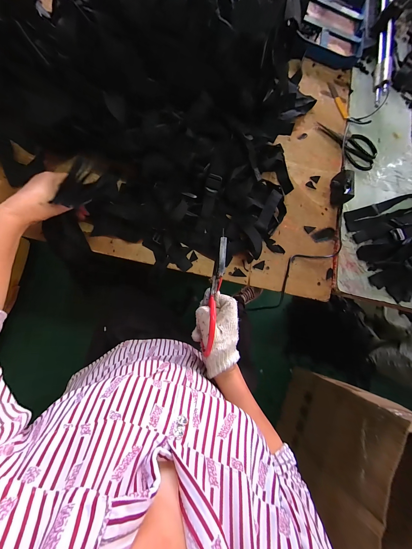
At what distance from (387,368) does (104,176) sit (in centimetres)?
153.0

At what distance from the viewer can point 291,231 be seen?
517mm

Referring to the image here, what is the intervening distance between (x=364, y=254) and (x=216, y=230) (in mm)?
340

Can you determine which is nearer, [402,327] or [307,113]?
[307,113]

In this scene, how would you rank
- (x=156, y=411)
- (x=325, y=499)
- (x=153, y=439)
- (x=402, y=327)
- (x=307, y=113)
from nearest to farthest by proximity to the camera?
(x=153, y=439) → (x=156, y=411) → (x=307, y=113) → (x=325, y=499) → (x=402, y=327)

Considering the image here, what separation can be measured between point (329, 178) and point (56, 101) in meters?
0.58

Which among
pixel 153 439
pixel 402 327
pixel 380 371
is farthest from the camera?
pixel 380 371

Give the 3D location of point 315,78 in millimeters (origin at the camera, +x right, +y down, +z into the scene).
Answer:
(285, -512, 579)

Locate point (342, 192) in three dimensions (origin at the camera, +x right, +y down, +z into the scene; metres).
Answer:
(0.309, -0.187, 0.504)

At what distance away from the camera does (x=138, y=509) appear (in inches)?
6.09

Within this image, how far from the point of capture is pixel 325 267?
0.52m

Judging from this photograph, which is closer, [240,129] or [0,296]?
[0,296]

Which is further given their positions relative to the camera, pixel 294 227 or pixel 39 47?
pixel 294 227

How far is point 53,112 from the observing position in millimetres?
387

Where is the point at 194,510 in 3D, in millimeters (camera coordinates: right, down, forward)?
(-9, 185, 174)

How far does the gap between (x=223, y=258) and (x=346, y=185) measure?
369mm

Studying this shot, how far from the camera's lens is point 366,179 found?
0.55 metres

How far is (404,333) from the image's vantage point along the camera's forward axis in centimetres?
101.2

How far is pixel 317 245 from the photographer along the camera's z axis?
1.724 ft

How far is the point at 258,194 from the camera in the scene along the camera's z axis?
1.618 ft

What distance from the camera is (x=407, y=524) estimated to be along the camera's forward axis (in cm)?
81.6

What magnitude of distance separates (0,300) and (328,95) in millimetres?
835

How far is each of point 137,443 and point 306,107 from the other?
74.3 cm
